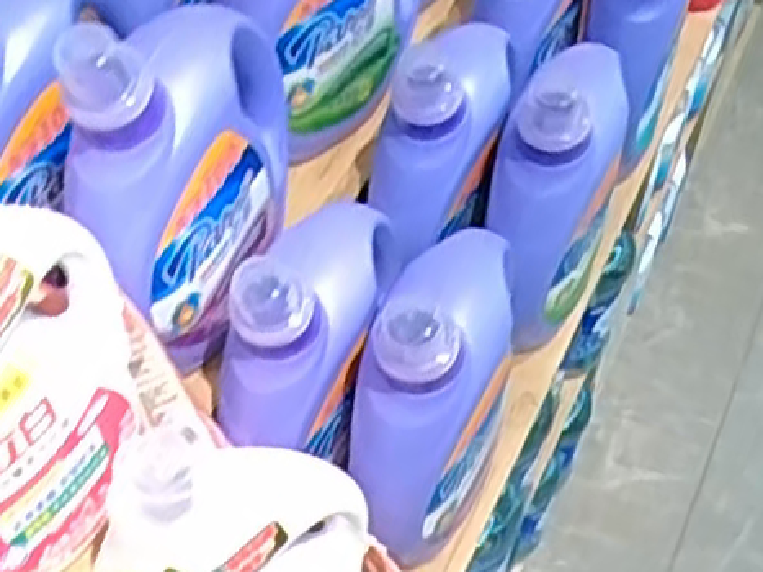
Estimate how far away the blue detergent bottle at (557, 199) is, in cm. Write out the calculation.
Endpoints: (590, 44), (514, 352)
True size ≈ 27.2 cm
Apparent size = √((590 - 514)² + (352 - 44)²) = 317 px
Focal length ≈ 1110 px
Distance = focal length × true size / apparent size = 1110 × 27.2 / 317 = 95.2 cm
